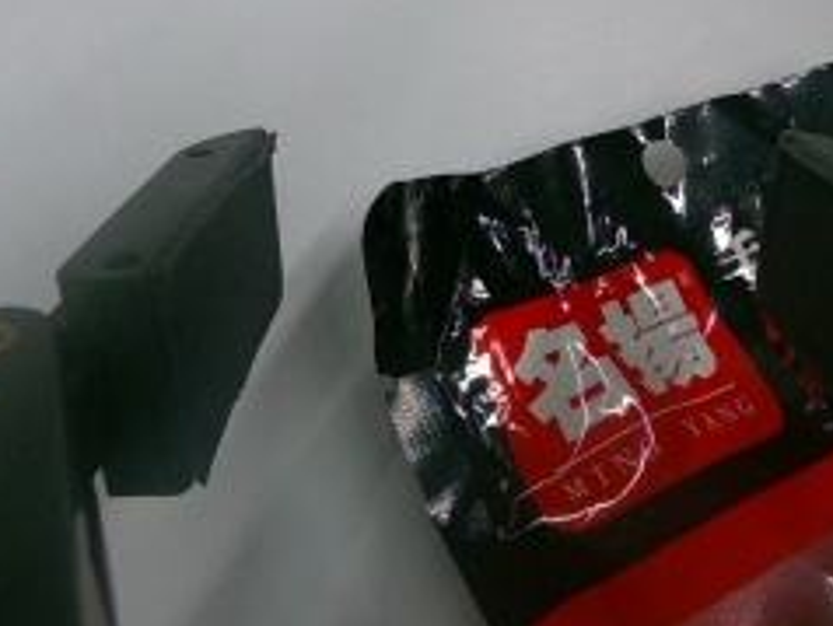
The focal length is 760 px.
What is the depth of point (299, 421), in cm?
11.0
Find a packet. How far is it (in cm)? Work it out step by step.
Location: (635, 452)
Edges: (630, 126), (754, 578)
Size in pixels = √((754 - 630)² + (578 - 126)²) = 469 px
True size ≈ 7.1 cm
Depth = focal length × true size / size in pixels = 760 × 7.1 / 469 = 11.5 cm
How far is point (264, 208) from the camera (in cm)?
9.3
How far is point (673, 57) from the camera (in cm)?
15.9
